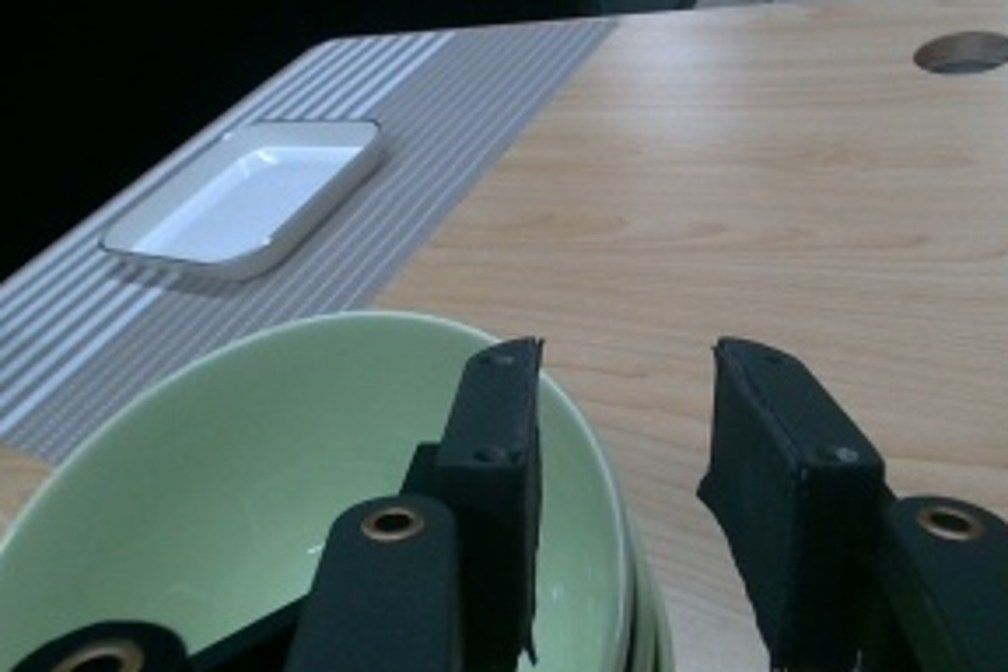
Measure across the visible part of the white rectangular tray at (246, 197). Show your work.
Physical size ≈ 15.7 cm
Edges: (159, 269), (358, 119)
Apparent size = √((358 − 159)² + (269 − 119)²) = 249 px
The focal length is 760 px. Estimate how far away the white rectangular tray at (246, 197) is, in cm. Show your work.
Distance = focal length × physical size / apparent size = 760 × 15.7 / 249 = 47.9 cm
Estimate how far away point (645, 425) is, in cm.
27.6
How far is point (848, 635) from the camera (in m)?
0.077
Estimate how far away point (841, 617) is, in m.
0.077
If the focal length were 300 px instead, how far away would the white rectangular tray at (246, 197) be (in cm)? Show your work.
Distance = focal length × physical size / apparent size = 300 × 15.7 / 249 = 18.9 cm
